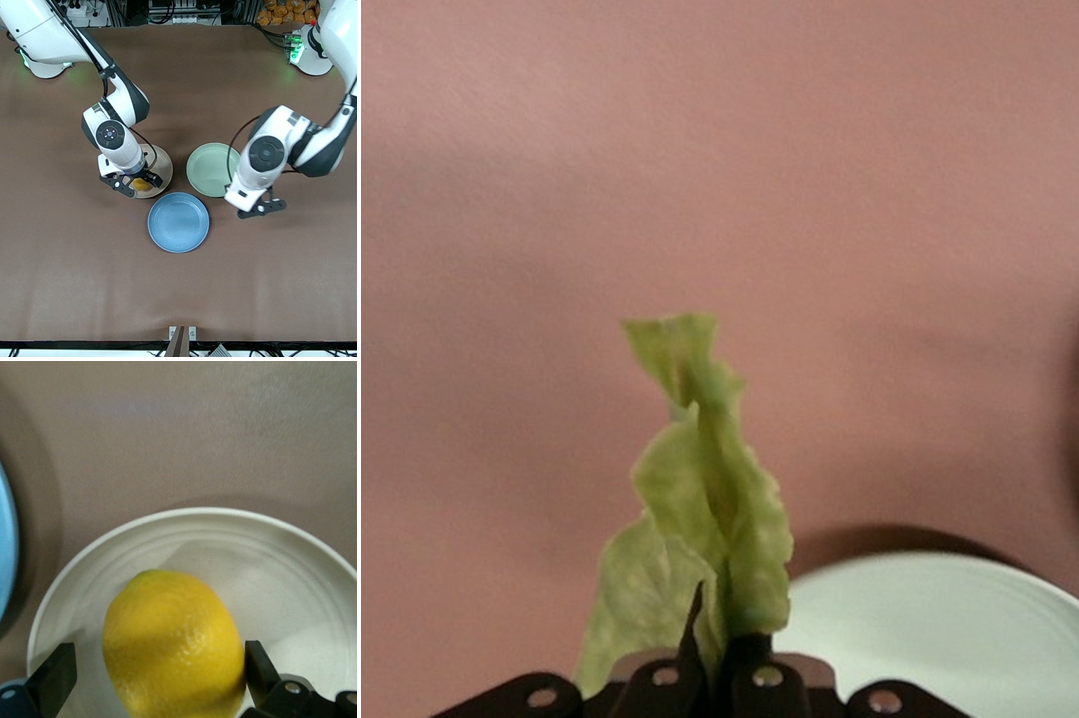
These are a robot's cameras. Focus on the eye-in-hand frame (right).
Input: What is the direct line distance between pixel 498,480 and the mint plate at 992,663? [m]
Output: 0.222 m.
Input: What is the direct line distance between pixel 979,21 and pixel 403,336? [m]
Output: 0.255 m.
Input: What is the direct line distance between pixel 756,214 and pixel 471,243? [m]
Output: 0.116 m.
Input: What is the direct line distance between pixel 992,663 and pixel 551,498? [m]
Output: 0.198 m.
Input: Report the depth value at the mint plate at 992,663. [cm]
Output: 28.0 cm.
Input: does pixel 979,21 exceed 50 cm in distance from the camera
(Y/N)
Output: N.
